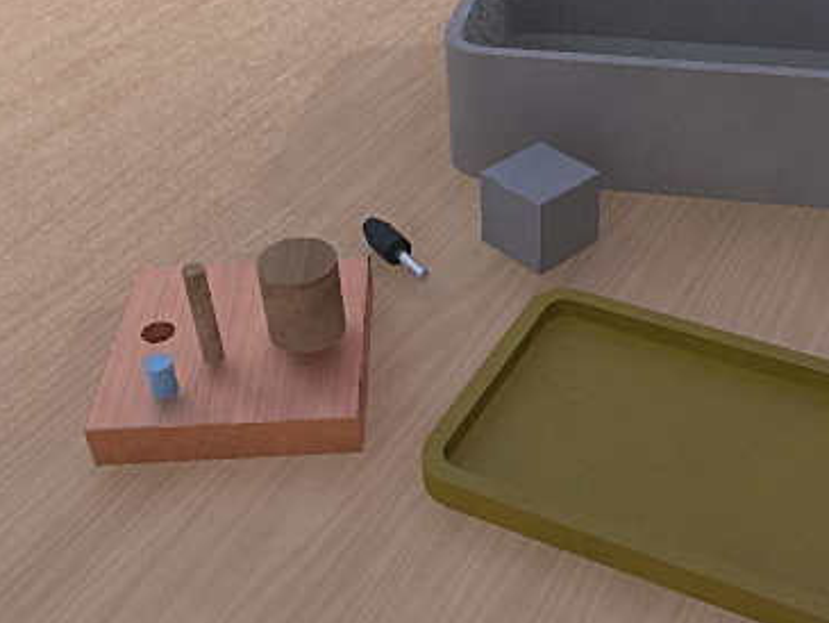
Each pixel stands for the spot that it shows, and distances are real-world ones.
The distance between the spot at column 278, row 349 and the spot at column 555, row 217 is 10 centimeters.
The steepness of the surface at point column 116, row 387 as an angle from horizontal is 0 degrees.
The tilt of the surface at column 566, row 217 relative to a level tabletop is 90 degrees.
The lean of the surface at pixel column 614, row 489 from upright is 90 degrees.
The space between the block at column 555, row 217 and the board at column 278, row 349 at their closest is 5 centimeters.
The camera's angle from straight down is 51 degrees.
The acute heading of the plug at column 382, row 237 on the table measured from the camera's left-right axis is 59 degrees.
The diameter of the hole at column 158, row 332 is 1 centimeter.
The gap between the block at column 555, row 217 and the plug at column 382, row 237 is 3 centimeters.
